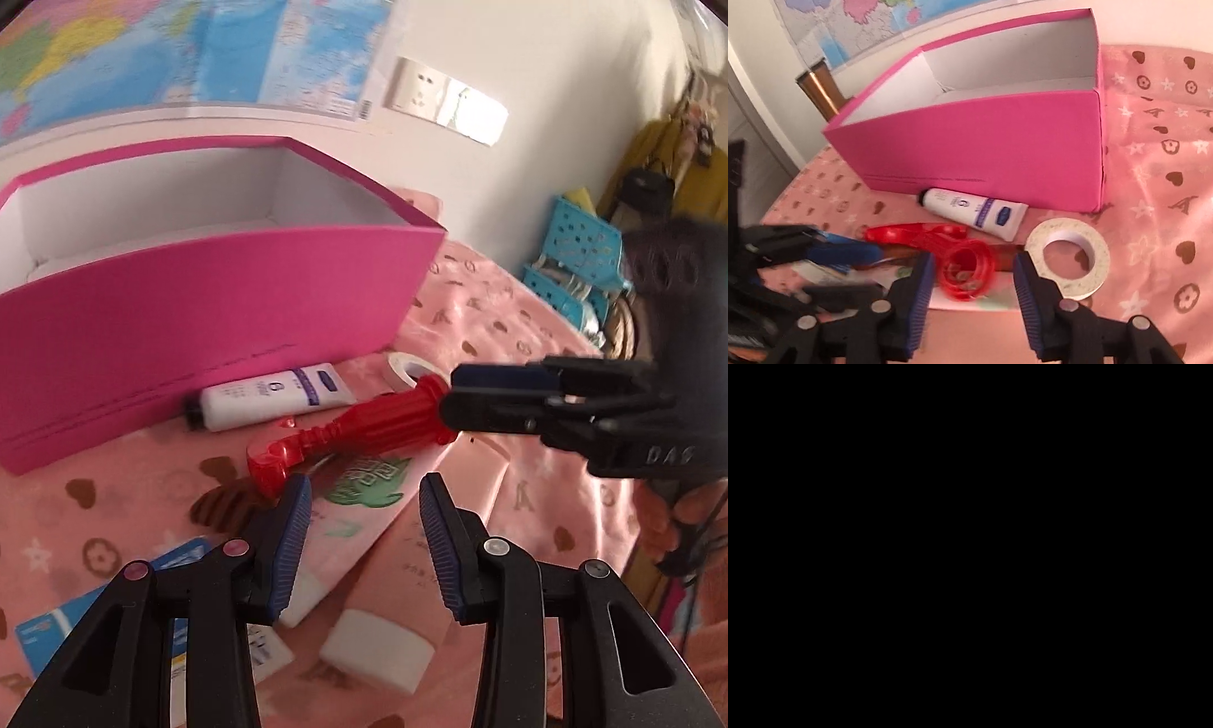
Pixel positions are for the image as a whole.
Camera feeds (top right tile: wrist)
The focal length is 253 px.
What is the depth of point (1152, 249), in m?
0.14
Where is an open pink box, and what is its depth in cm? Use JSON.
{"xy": [981, 147], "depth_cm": 17.4}
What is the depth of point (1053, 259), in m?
0.17
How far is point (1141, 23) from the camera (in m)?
0.23
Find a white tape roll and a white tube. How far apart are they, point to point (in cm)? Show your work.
White tape roll: pixel (1068, 261), depth ≈ 16.3 cm
White tube: pixel (977, 212), depth ≈ 20.9 cm
Offset in the image plane ≈ 7.0 cm
Depth offset = 20.9 − 16.3 = 4.6 cm
Straight-line distance = √(offset in the image plane² + depth offset²) = √(7.0² + 4.6²) = 8.4 cm
